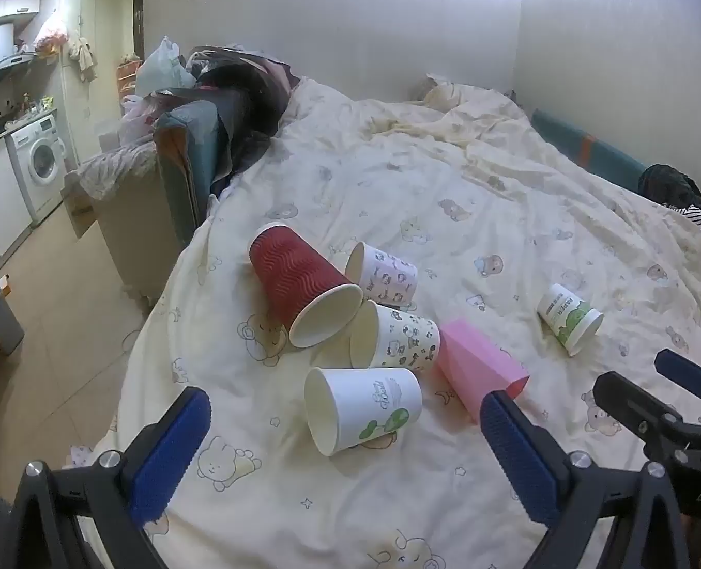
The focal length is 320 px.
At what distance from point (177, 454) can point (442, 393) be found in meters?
0.27

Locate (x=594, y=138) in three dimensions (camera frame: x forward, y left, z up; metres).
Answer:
(0.980, -1.071, 0.660)

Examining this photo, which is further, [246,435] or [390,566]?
[246,435]

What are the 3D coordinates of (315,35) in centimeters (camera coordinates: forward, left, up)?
(122.7, 16.4, 124.7)

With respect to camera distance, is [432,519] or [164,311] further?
[164,311]

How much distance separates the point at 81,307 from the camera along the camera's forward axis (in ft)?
3.25

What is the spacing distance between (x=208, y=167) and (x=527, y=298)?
589 millimetres

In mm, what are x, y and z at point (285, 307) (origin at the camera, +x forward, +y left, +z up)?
(298, 62, -22)

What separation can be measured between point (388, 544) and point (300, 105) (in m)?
1.22

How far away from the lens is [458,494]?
0.680 feet

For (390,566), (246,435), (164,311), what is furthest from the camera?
(164,311)

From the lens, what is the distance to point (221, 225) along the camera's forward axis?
0.41 m

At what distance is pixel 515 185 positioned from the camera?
72.1 cm

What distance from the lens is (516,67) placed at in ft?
4.46

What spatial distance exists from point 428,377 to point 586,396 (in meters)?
0.21

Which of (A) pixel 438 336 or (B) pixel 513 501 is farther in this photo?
(A) pixel 438 336

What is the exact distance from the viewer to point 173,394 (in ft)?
0.76

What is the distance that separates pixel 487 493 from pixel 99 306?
1.39 m

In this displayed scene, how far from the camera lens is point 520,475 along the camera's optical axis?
0.07 m

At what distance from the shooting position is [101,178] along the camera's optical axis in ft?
1.90

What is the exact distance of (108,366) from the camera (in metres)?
0.81

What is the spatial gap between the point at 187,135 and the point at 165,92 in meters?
0.38

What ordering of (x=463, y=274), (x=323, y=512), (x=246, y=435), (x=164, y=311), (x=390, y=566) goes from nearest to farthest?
1. (x=390, y=566)
2. (x=323, y=512)
3. (x=246, y=435)
4. (x=164, y=311)
5. (x=463, y=274)
